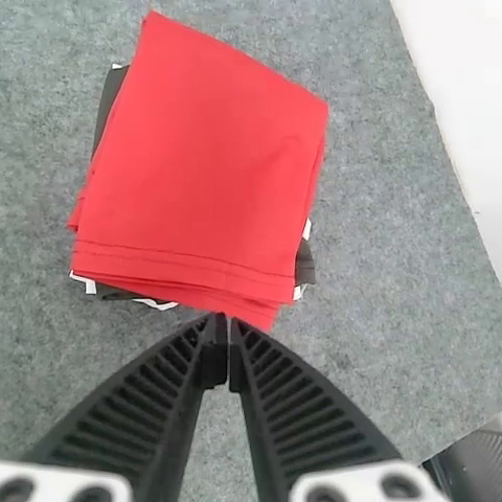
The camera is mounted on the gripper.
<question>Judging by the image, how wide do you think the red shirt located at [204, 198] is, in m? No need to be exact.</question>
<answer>It's about 0.15m across.</answer>
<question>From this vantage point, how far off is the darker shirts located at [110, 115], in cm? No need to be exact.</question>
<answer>29cm from the camera.</answer>
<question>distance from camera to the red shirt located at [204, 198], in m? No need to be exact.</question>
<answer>0.30m.</answer>
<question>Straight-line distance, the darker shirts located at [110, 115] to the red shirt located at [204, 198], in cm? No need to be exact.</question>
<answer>The distance is about 8cm.</answer>
